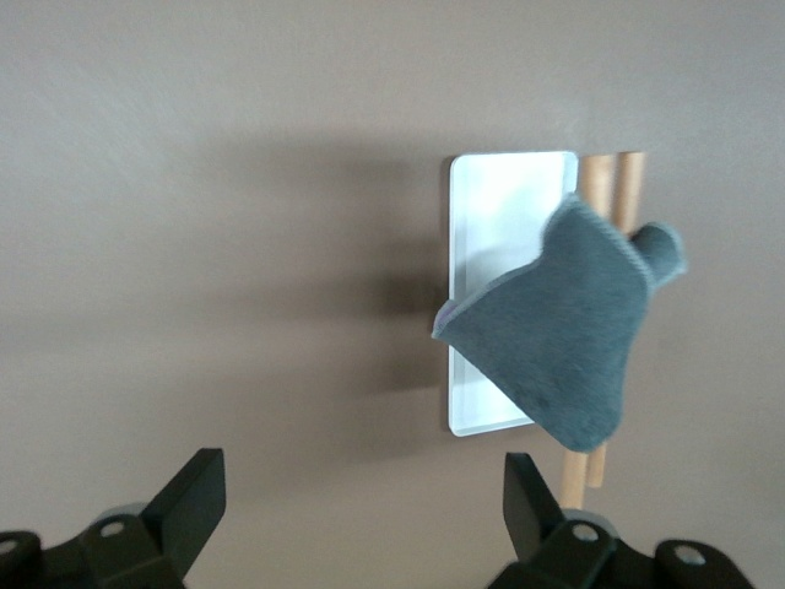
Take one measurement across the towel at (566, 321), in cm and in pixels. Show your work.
True size: about 14.1 cm
Opposite edges: (506, 394), (649, 223)
Size in pixels = sqrt((649 - 506)^2 + (394 - 223)^2) = 223 px
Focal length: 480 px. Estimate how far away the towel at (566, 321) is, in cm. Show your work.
Depth = focal length * true size / size in pixels = 480 * 14.1 / 223 = 30.3 cm
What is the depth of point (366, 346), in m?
0.387
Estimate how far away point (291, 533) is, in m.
0.418
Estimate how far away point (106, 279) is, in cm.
32.4
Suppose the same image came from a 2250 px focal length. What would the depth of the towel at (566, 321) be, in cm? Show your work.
Depth = focal length * true size / size in pixels = 2250 * 14.1 / 223 = 142.3 cm
